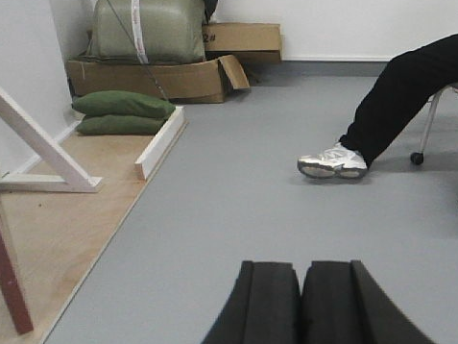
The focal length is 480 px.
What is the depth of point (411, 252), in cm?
158.5
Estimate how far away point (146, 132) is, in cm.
235.0
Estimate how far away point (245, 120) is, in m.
2.577
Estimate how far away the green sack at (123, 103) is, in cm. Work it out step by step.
Real span ≈ 47.3 cm
Endpoints: (73, 101), (174, 106)
Span in the image = √((174 - 73)² + (106 - 101)²) = 101 px
Distance from the camera = focal length · real span / span in the image = 480 · 47.3 / 101 = 224.8 cm
